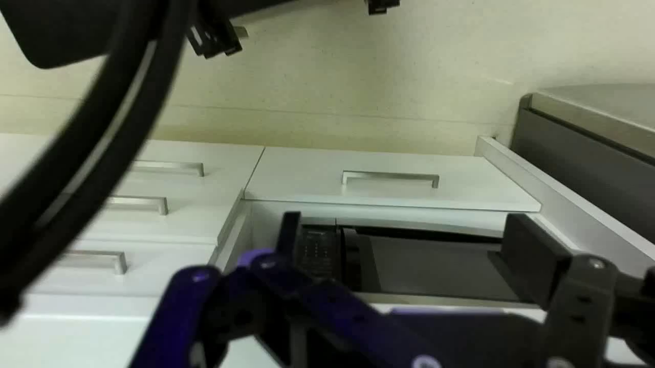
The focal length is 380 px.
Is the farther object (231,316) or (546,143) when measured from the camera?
(546,143)

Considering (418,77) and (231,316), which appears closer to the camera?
(231,316)

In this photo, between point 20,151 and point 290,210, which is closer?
point 290,210

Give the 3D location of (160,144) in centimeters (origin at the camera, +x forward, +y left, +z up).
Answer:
(105.3, 47.5, 11.3)

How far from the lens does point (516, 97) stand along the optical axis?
3.825 ft

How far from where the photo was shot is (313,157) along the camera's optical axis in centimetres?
104.2

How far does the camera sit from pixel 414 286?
627 millimetres

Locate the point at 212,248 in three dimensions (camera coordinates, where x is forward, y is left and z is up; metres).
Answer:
(0.592, 0.186, -0.100)

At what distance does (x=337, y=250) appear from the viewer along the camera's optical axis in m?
0.69

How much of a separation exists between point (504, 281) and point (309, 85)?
2.487 feet

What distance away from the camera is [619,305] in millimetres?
112

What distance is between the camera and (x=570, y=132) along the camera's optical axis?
95.9 cm

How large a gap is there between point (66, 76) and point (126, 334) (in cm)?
96.1

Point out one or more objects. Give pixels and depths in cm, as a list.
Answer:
- microwave (429, 266): 68.8 cm

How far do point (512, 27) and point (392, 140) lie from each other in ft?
1.53

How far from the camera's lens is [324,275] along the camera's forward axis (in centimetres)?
61.6

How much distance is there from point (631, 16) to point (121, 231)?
1.40 m

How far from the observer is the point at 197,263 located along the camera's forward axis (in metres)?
0.56
